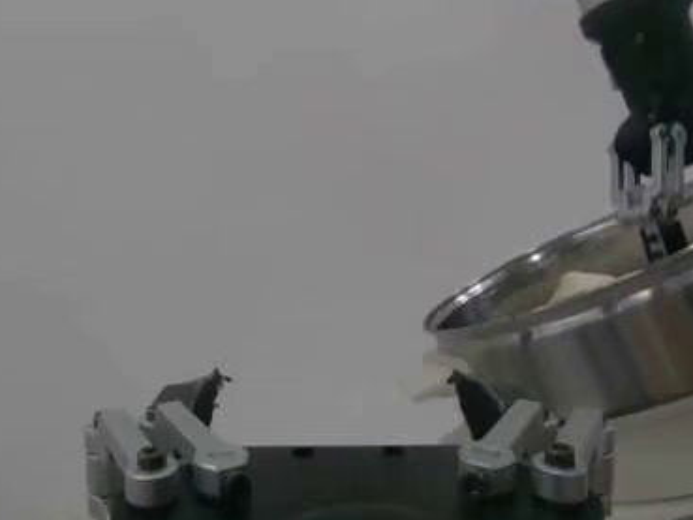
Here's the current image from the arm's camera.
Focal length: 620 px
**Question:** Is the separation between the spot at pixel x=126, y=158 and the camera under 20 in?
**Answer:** no

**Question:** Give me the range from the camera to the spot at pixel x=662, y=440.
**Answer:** 13.7 in

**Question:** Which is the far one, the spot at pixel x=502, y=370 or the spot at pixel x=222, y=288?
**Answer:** the spot at pixel x=222, y=288

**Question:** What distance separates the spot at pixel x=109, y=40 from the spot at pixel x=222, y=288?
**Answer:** 13.0 in

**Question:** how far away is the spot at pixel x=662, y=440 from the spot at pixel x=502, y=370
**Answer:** 3.7 in

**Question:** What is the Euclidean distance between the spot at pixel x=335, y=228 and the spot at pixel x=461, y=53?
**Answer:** 11.2 in

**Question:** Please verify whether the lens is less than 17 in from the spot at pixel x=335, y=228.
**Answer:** no

